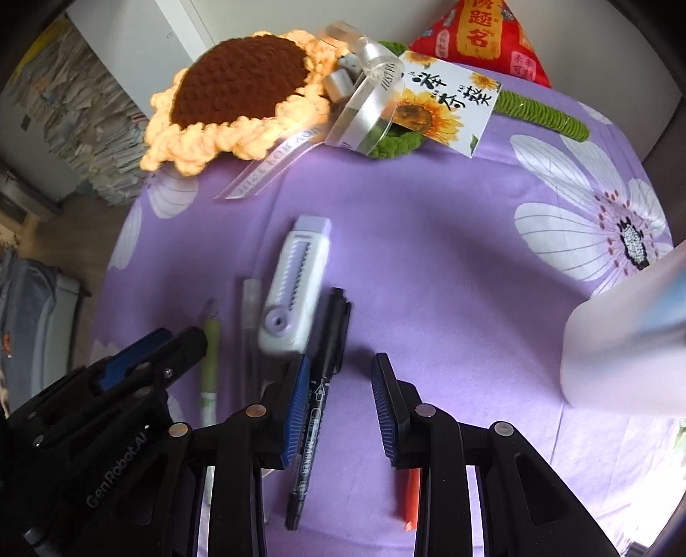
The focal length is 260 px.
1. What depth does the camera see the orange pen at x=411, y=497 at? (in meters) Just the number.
0.100
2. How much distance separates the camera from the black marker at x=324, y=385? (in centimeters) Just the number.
12.1
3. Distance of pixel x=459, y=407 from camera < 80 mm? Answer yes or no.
no
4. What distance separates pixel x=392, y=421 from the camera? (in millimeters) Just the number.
75
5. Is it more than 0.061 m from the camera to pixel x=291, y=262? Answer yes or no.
yes
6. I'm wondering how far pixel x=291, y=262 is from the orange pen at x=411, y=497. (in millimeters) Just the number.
138
